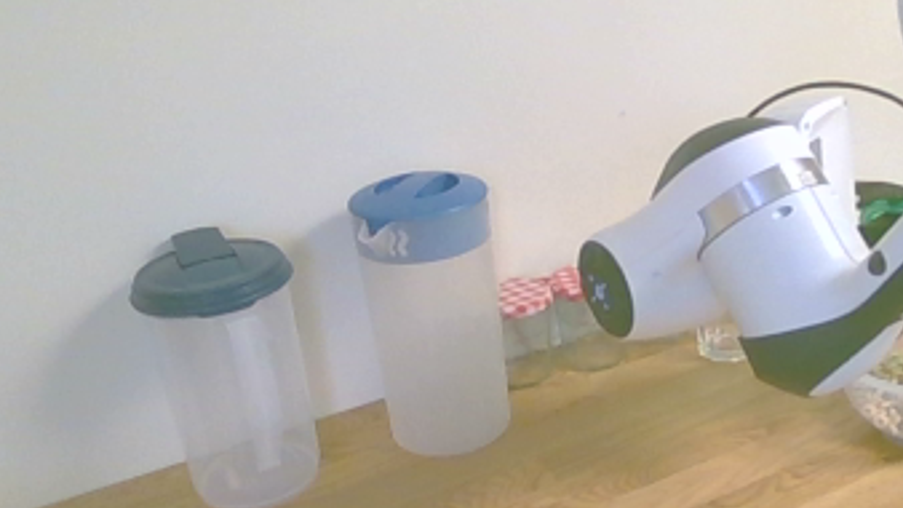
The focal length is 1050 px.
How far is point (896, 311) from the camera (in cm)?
58.5
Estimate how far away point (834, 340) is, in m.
0.608
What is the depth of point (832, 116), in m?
0.804
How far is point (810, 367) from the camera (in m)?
0.622
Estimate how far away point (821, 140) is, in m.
0.801
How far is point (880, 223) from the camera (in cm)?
87.4
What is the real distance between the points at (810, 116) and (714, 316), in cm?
17.4
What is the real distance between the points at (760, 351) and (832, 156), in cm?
23.3
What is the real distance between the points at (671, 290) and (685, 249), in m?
0.035
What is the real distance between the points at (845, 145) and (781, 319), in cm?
24.7
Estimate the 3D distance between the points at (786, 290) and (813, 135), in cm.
21.1
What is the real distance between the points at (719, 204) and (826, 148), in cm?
19.9
